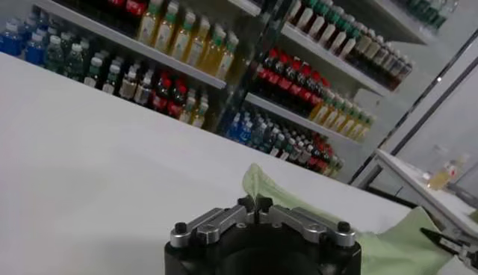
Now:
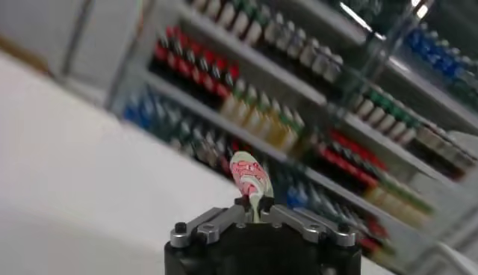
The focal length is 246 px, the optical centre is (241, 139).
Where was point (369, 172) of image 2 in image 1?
[313, 90]
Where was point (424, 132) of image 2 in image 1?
[364, 41]
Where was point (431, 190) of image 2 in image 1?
[371, 103]
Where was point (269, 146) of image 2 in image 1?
[204, 73]
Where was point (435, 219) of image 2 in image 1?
[373, 129]
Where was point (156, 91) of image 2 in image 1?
[48, 18]
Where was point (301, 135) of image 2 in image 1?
[236, 56]
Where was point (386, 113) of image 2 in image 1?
[327, 23]
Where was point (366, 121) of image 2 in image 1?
[306, 33]
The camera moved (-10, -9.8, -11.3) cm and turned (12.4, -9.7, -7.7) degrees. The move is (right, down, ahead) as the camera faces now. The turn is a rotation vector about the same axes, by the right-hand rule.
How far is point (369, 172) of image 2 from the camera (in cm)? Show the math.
Same point in image 1: (313, 90)
Lens distortion: small
Corrected for the turn = (313, 90) rotated by (-12.4, 9.7, 7.7) degrees = (362, 156)
Parallax in y = 156 - 172 = -16 px
Pixels from centre = 156 - 139 = 17 px
Depth = (focal length × move down - pixels from centre × move ahead) / parallax = (246 × (-9.8) - 17 × (-11.3)) / (-16) = (-2410.8 - (-192.1)) / (-16) = -2218.7 / (-16) = 138.7 cm
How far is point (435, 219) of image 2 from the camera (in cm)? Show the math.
Same point in image 1: (373, 129)
Lens distortion: small
Corrected for the turn = (373, 129) rotated by (-12.4, 9.7, 7.7) degrees = (433, 208)
Parallax in y = 208 - 219 = -11 px
Pixels from centre = 208 - 139 = 69 px
Depth = (focal length × move down - pixels from centre × move ahead) / parallax = (246 × (-9.8) - 69 × (-11.3)) / (-11) = (-2410.8 - (-779.7)) / (-11) = -1631.1 / (-11) = 148.3 cm
